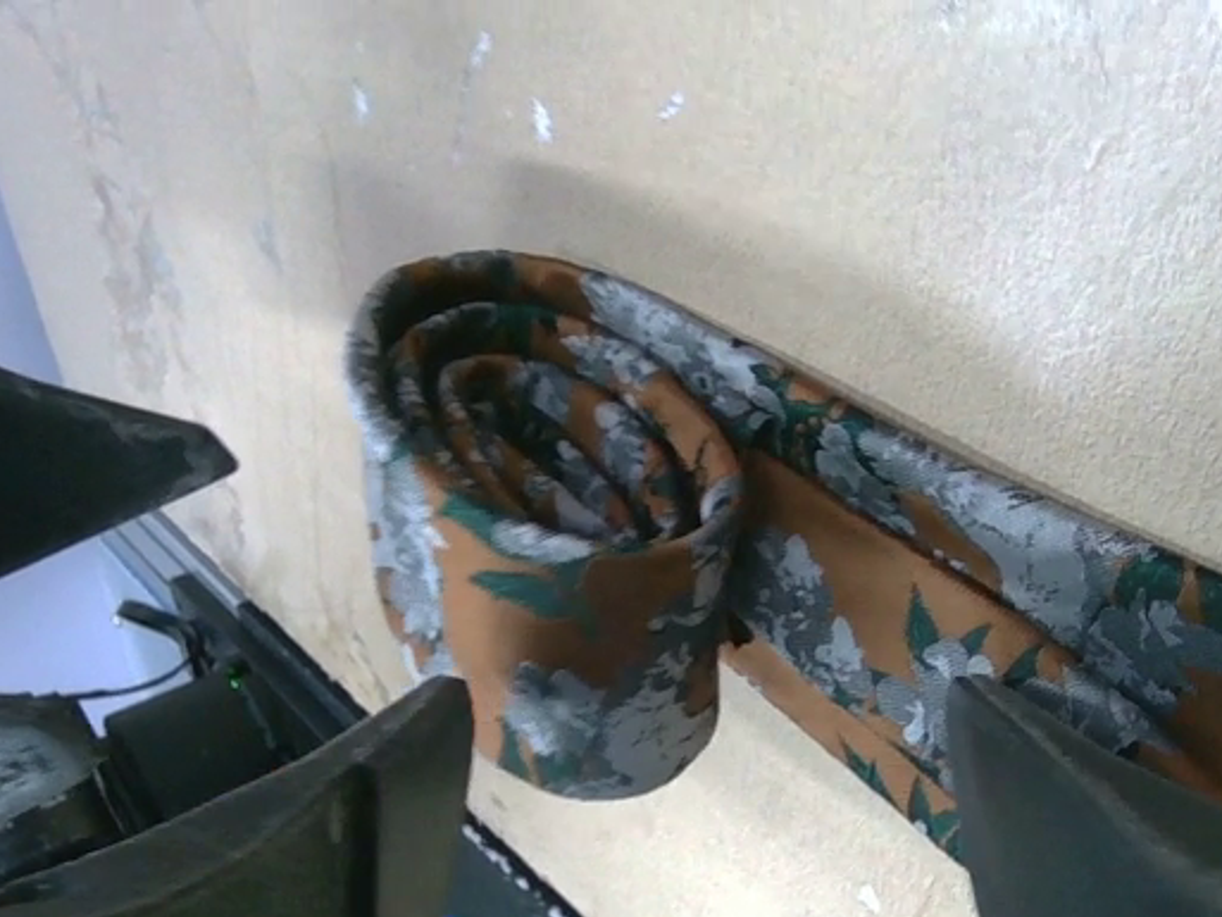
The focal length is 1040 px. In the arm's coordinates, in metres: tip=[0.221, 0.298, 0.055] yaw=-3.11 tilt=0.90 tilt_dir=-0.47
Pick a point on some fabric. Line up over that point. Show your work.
Fabric: at (653, 513)
Going straight down, the gripper lands at: (858, 616)
Offset right in the picture ≈ -0.030 m
Offset up in the picture ≈ 0.013 m
Picture right, in the arm's axes = (cos(yaw), sin(yaw)) = (cos(-3.11), sin(-3.11)) = (-1.000, -0.032)
Picture up, in the arm's axes = (-sin(yaw), cos(yaw)) = (0.032, -1.000)
Move = offset right × picture right + offset up × picture up = -0.030 × (-1.000, -0.032) + 0.013 × (0.032, -1.000) = (0.030, -0.012) m
Goal = tip + move = (0.221, 0.298) + (0.030, -0.012) = (0.251, 0.286) m
Length of the move = √(0.030² + (-0.012)²) = 0.032 m
Lined up to begin with (within 0.02 m)? 0.032 ≥ 0.02, so no
